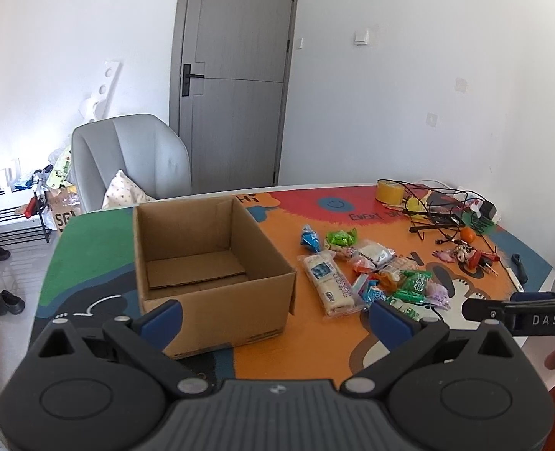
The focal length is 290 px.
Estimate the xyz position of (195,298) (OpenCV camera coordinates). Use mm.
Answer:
(-75, 67, 248)

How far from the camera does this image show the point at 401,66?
1050mm

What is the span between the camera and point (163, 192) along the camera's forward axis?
1.037m

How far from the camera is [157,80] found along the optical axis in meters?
1.632

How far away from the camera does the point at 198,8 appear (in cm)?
148.2

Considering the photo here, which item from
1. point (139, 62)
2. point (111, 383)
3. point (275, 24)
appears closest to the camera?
point (111, 383)

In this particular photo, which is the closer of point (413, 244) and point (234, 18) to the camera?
point (413, 244)

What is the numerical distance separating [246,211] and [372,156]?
3.672ft

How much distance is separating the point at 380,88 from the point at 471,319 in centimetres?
130.2

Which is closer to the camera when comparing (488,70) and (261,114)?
(488,70)

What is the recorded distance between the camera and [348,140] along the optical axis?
1490 mm

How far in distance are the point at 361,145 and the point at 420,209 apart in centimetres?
80.1

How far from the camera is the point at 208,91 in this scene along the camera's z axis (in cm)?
182.2

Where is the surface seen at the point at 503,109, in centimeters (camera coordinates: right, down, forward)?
(76.0, -39.9, 67.6)

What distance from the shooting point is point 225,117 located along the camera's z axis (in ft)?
6.467

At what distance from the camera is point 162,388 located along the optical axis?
57mm

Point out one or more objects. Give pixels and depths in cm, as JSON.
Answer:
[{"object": "empty cardboard box", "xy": [208, 261], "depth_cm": 44.1}]

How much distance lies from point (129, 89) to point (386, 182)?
1.719 m
